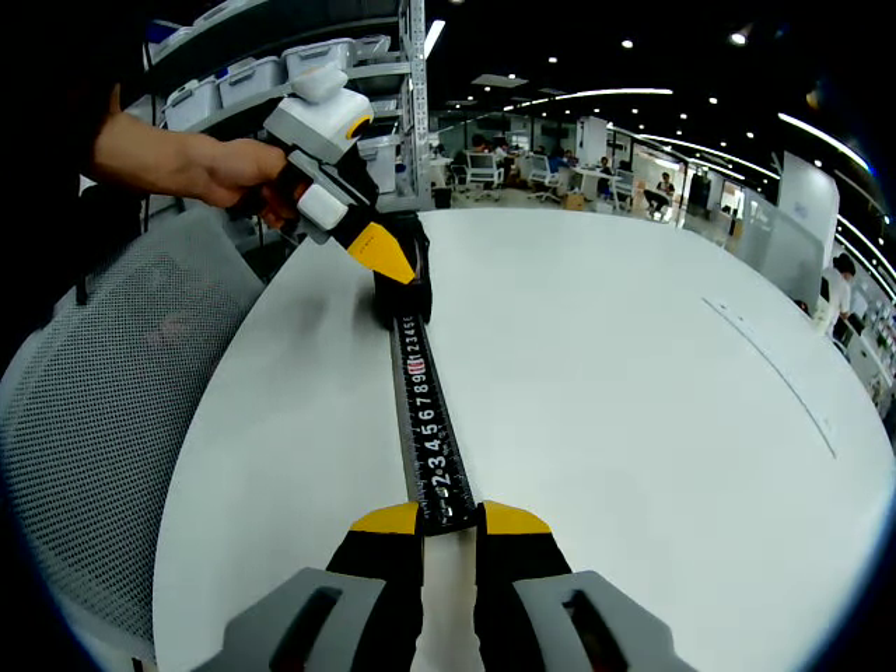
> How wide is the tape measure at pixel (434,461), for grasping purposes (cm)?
around 2.5 cm
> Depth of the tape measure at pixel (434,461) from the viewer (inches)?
around 5.1 in
